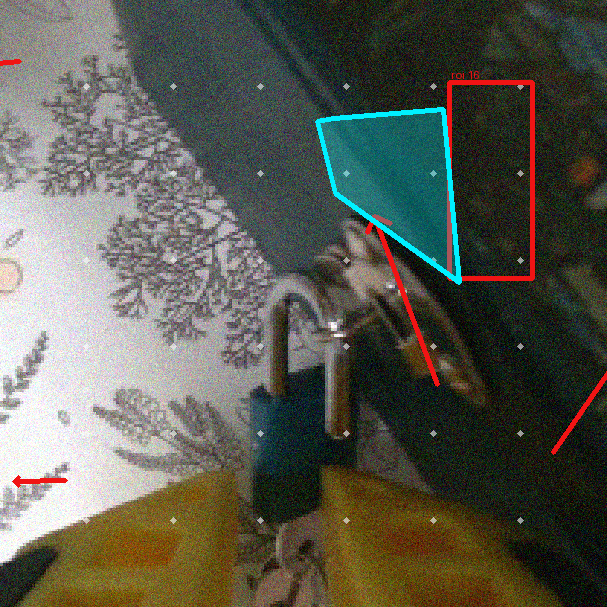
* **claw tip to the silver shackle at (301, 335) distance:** 1.3 in
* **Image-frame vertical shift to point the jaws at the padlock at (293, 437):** up
